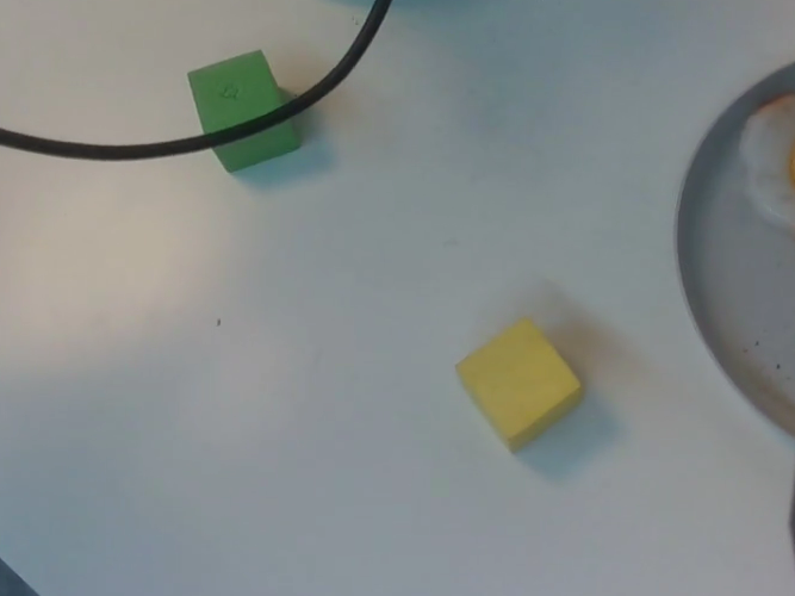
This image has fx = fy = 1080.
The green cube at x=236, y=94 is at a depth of 0.456 meters.
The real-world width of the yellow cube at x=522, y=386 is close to 0.036 meters.
